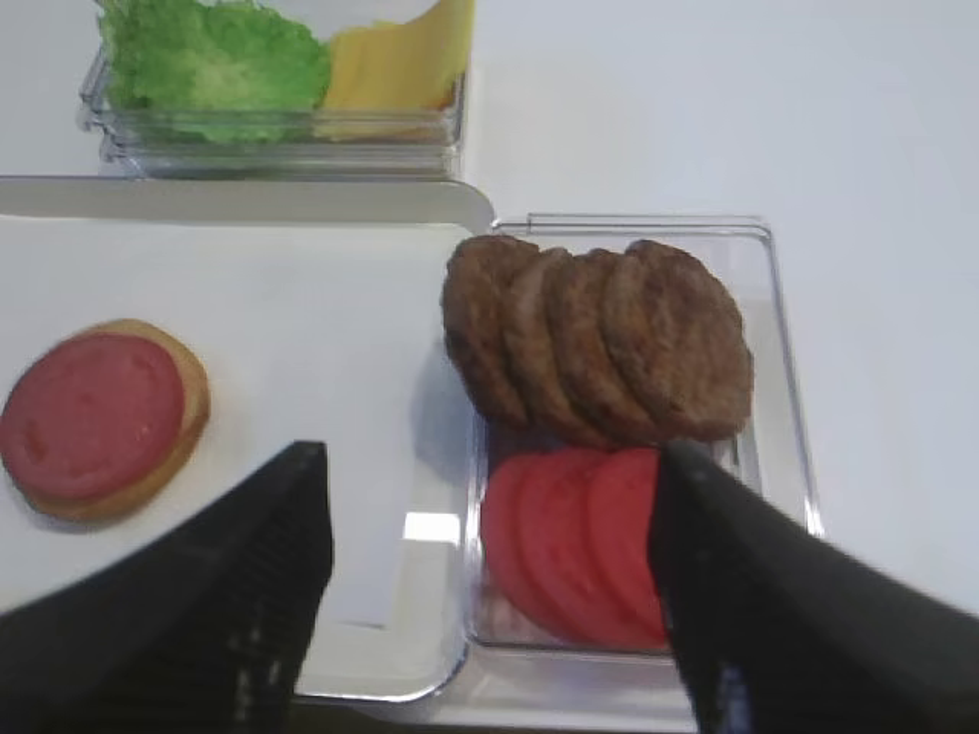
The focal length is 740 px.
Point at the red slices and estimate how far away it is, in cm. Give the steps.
Position in the image: (572, 537)
Opposite edges: (567, 448), (576, 642)
Size in pixels = sqrt((576 - 567)^2 + (642 - 448)^2) = 194 px
True size ≈ 7.7 cm
Distance from the camera = focal length * true size / size in pixels = 740 * 7.7 / 194 = 29.4 cm
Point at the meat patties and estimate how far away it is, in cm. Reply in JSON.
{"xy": [611, 340], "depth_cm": 31.2}
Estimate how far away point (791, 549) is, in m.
0.084
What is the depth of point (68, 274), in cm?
41.6
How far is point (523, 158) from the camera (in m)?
0.442
